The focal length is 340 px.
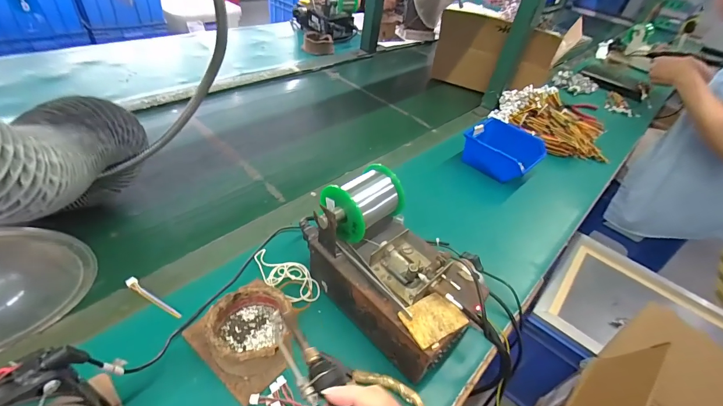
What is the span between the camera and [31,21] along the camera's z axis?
1734 mm

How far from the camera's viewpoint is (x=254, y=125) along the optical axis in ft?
2.36

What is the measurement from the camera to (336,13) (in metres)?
1.09

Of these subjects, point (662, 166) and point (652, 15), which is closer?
point (662, 166)

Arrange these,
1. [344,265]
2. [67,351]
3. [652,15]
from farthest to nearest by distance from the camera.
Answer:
[652,15] → [344,265] → [67,351]

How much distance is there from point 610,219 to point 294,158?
114.8 centimetres

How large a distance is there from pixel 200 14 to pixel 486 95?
2.15 meters

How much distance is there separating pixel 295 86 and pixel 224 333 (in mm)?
662

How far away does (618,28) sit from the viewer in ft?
6.71

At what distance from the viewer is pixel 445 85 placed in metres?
0.97

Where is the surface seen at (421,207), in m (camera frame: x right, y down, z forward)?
(0.131, 0.010, 0.744)

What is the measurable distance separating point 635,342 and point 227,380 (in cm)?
84.0

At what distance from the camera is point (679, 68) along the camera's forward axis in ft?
3.08

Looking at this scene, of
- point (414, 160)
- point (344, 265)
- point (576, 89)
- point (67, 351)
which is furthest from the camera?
point (576, 89)

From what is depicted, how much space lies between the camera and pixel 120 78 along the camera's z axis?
2.538 ft

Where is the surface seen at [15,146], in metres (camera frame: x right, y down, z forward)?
(-0.267, -0.044, 0.261)

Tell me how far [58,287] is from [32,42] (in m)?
2.19

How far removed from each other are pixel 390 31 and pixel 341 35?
19.3 centimetres

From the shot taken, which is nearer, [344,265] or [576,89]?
[344,265]

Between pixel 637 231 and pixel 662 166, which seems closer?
pixel 662 166

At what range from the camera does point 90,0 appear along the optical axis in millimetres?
1879

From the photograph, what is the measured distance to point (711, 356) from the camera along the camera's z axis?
2.380ft

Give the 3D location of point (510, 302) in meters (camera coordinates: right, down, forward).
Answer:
(0.197, 0.132, 0.447)
